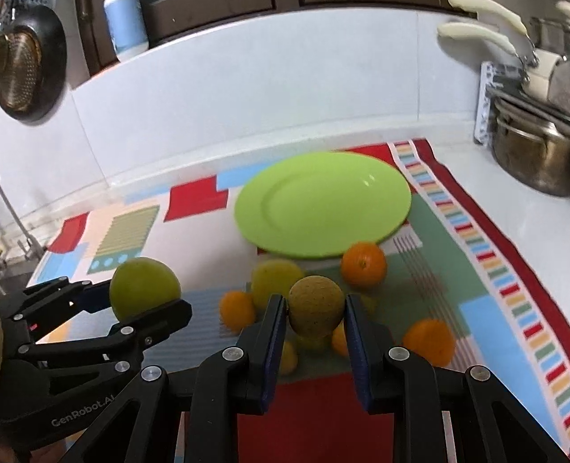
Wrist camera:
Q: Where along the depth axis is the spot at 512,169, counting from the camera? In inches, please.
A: 12.5
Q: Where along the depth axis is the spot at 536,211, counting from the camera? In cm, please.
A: 26.1
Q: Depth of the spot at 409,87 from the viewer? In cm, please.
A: 38.0
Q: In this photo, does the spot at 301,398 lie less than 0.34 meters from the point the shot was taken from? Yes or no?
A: Yes.
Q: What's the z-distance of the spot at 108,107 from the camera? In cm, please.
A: 36.2
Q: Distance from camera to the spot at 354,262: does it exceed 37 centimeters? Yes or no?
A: No.
